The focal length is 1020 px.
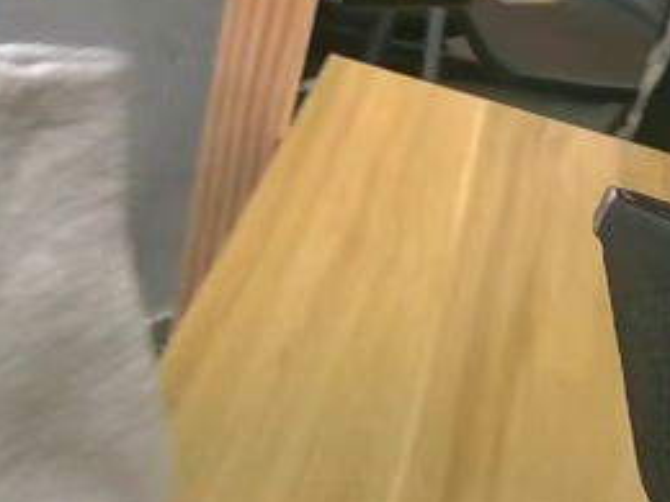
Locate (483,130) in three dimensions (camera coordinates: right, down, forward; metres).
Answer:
(0.082, -0.068, 0.568)

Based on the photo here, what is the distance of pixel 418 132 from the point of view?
561mm

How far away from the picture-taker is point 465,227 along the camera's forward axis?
498mm

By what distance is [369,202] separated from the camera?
510 millimetres

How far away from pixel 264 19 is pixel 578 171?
0.18 metres

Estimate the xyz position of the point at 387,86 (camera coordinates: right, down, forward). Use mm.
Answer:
(31, -97, 594)

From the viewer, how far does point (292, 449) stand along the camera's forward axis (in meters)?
0.39

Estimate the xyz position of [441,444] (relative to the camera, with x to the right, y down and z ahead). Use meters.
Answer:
(0.039, 0.071, 0.395)

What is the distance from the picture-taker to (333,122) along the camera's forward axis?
1.846 ft

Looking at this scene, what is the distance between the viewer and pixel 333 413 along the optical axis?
0.40 m

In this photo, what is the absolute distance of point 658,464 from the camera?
0.324ft

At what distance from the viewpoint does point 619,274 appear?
11.1 centimetres

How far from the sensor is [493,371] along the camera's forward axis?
42.6 centimetres

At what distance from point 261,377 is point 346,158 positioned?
0.533 feet
